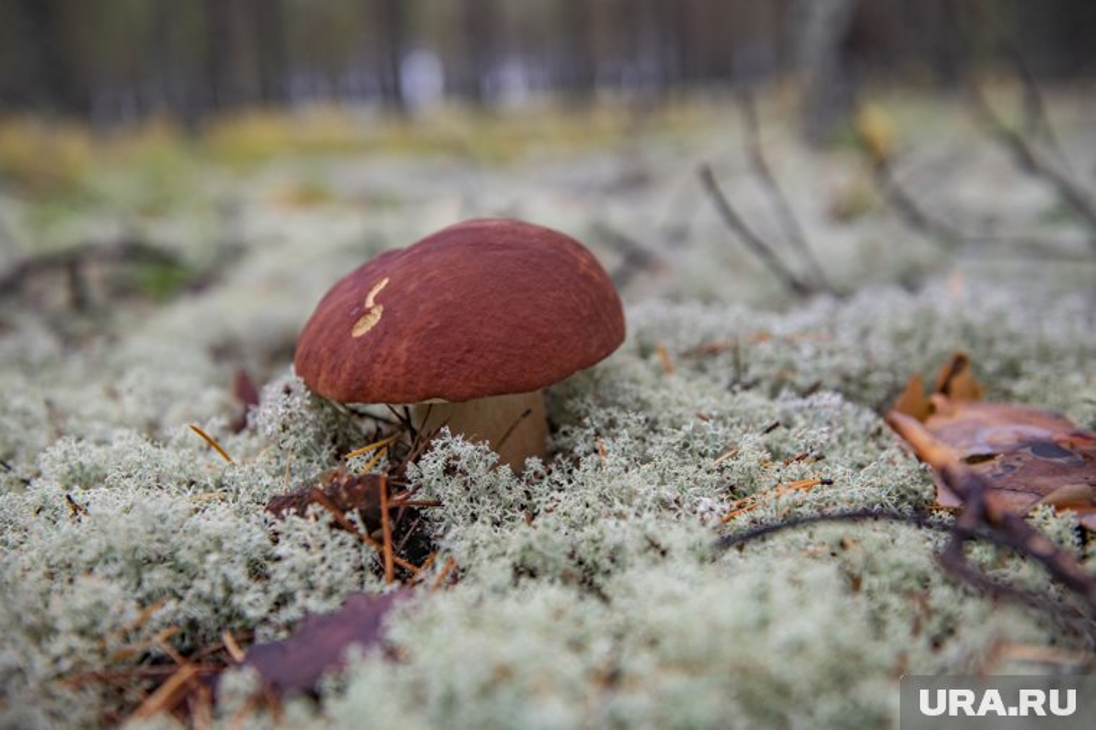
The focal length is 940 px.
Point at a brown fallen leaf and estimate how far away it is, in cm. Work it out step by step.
Position in the image: (322, 644)
Opposite edges: (263, 678), (410, 592)
Size in pixels = sqrt((410 - 263)^2 + (678 - 592)^2) = 170 px
True size ≈ 3.8 cm
Depth = focal length * true size / size in pixels = 940 * 3.8 / 170 = 21.0 cm
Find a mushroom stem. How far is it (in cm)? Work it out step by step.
Position in the image: (493, 423)
Opposite edges: (414, 411), (547, 432)
Size in pixels = sqrt((547 - 414)^2 + (432 - 411)^2) = 135 px
True size ≈ 4.0 cm
Depth = focal length * true size / size in pixels = 940 * 4.0 / 135 = 27.9 cm
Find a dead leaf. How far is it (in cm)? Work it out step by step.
Position in the image: (1005, 446)
Opposite edges: (903, 393), (1095, 492)
Size in pixels = sqrt((1095 - 903)^2 + (492 - 393)^2) = 216 px
True size ≈ 6.2 cm
Depth = focal length * true size / size in pixels = 940 * 6.2 / 216 = 27.0 cm
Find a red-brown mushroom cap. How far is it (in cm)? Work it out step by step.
Position in the image: (462, 318)
Opposite edges: (297, 349), (615, 289)
Size in pixels = sqrt((615 - 297)^2 + (349 - 289)^2) = 324 px
True size ≈ 8.9 cm
Depth = focal length * true size / size in pixels = 940 * 8.9 / 324 = 25.8 cm
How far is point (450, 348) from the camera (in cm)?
24.8
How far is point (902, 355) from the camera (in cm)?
34.4
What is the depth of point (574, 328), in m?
0.26
